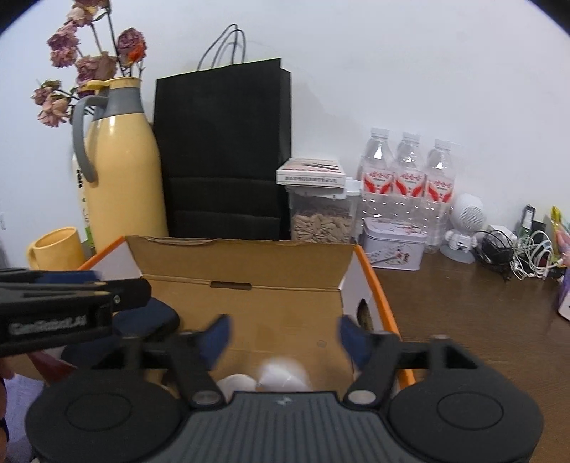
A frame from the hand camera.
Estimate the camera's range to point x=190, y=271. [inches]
About 13.9 inches from the camera.
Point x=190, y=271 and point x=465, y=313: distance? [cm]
I'd say 39.2 centimetres.
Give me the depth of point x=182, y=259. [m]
0.344 metres or so.
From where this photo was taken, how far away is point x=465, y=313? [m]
Depth: 0.303 metres.
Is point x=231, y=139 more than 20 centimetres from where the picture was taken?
Yes
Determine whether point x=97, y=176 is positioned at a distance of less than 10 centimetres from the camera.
No
